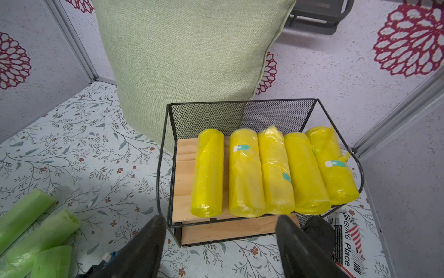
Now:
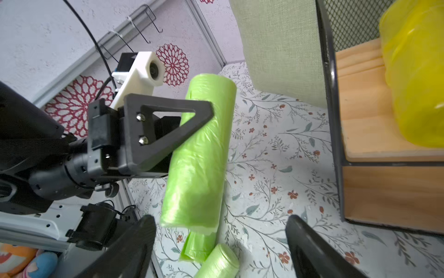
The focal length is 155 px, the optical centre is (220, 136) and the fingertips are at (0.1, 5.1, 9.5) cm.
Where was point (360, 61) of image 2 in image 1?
[192, 152]
